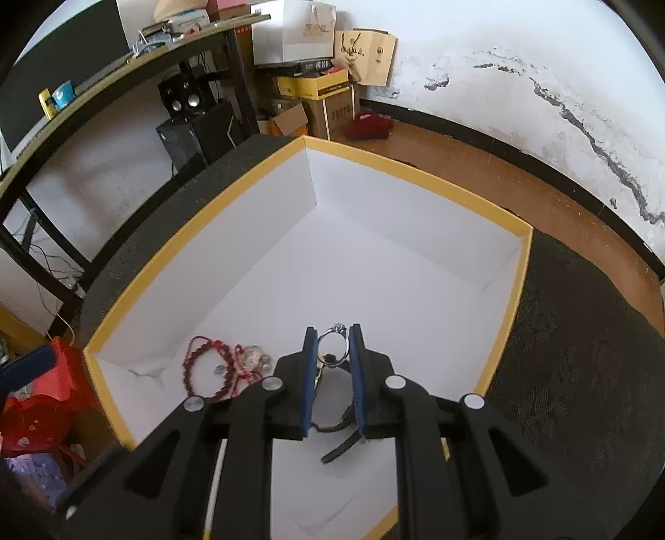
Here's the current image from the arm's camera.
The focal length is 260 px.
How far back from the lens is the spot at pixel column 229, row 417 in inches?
2.6 inches
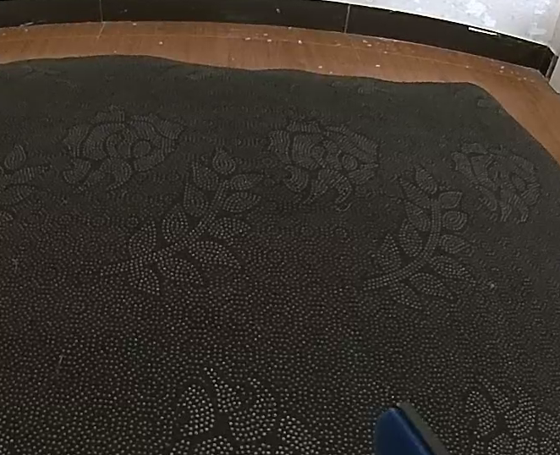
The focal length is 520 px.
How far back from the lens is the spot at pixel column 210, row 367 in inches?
10.6 inches
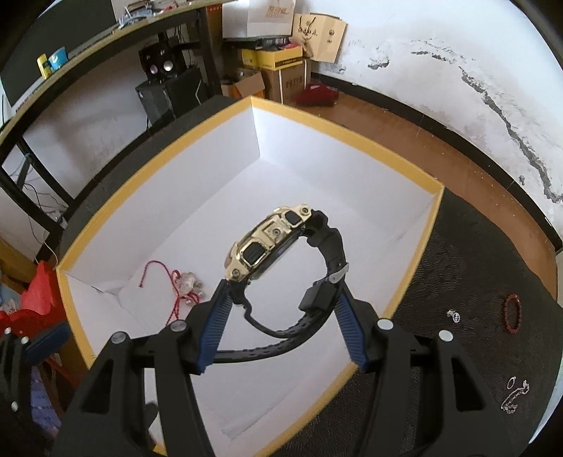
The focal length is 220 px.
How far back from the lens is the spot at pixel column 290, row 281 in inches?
8.9 inches
